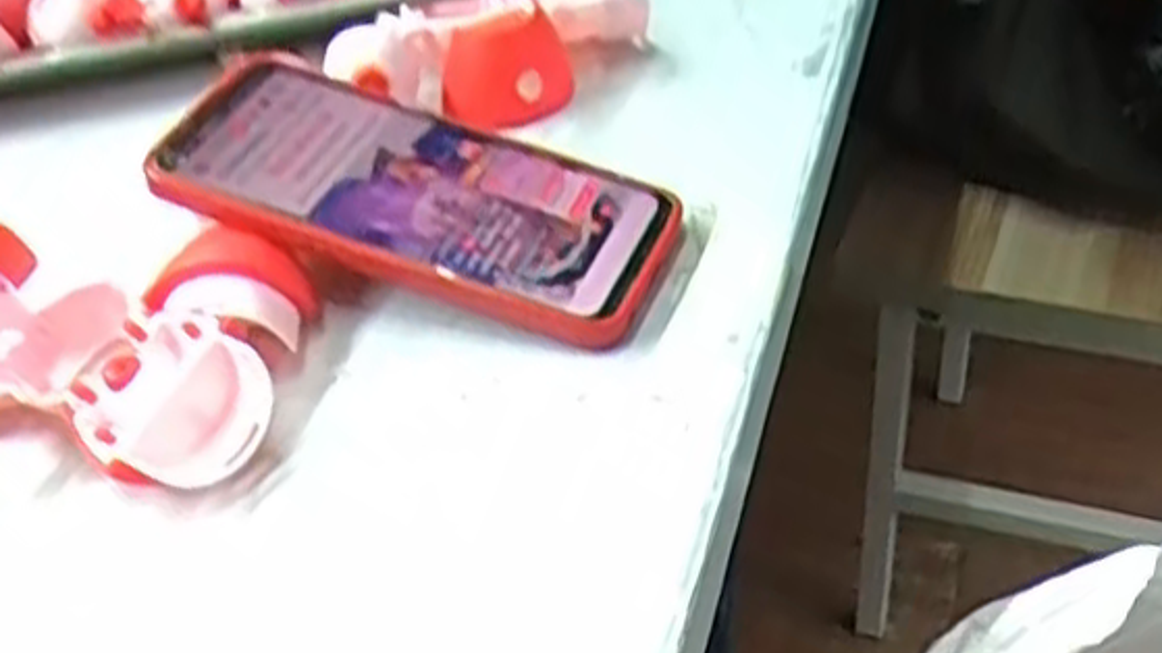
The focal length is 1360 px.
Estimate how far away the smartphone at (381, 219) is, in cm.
44.7
